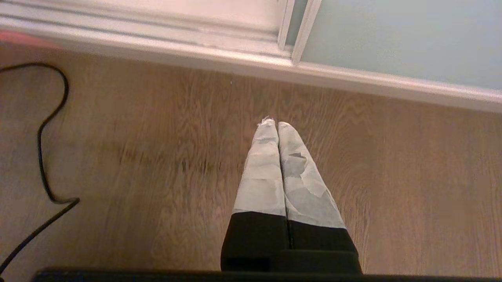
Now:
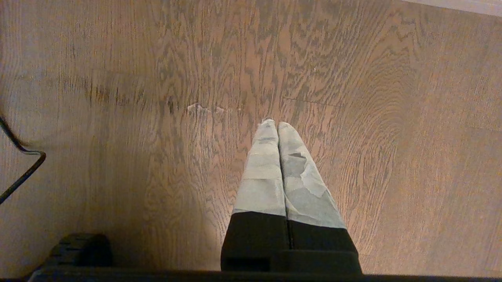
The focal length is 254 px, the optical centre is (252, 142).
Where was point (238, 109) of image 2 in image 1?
[238, 168]
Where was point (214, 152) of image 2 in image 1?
[217, 204]
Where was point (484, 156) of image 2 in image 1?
[444, 204]
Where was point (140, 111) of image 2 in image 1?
[159, 169]
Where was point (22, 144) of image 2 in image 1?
[55, 196]
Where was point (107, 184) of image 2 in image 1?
[120, 234]
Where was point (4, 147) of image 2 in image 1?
[39, 200]
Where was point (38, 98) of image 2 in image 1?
[79, 159]
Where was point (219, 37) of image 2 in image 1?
[224, 115]
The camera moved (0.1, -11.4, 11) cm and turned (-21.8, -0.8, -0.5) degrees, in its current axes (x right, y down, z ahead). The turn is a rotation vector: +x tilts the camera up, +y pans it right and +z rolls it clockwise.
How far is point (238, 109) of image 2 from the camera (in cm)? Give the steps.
In image 1: (238, 168)
Lens distortion: small
Corrected for the turn = (238, 168) rotated by (21.8, 0.8, 0.5) degrees = (241, 69)
Disparity in y = 69 - 109 = -40 px
Pixels from centre = 69 - 142 = -73 px
Depth = (focal length * move down - pixels from centre * move ahead) / disparity = (254 * (-11.4) - (-73) * 11) / (-40) = (-2895.6 - (-803)) / (-40) = -2092.6 / (-40) = 52.3 cm
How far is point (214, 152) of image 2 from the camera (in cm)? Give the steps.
In image 1: (217, 204)
Lens distortion: small
Corrected for the turn = (217, 204) rotated by (21.8, 0.8, 0.5) degrees = (221, 106)
Disparity in y = 106 - 152 = -46 px
Pixels from centre = 106 - 142 = -36 px
Depth = (focal length * move down - pixels from centre * move ahead) / disparity = (254 * (-11.4) - (-36) * 11) / (-46) = (-2895.6 - (-396)) / (-46) = -2499.6 / (-46) = 54.3 cm
